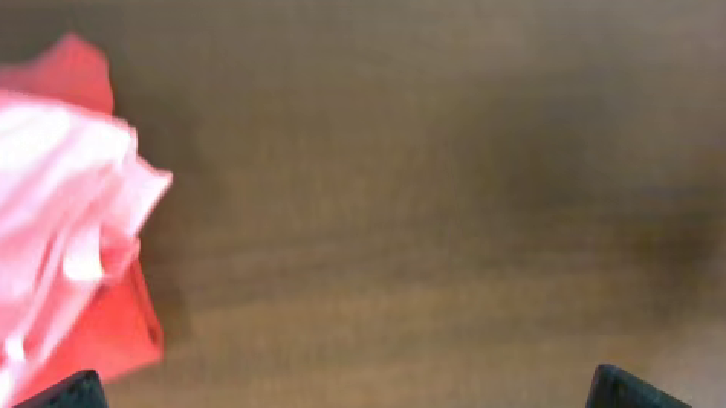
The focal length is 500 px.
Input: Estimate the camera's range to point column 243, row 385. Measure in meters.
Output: 0.298 meters
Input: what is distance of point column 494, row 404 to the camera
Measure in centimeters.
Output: 30.8 centimeters
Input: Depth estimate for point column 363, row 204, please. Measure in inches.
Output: 14.1 inches
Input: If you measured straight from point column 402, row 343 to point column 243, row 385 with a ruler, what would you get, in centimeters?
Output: 10.3 centimeters
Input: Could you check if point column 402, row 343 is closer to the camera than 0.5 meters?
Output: yes
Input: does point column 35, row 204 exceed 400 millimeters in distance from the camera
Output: no
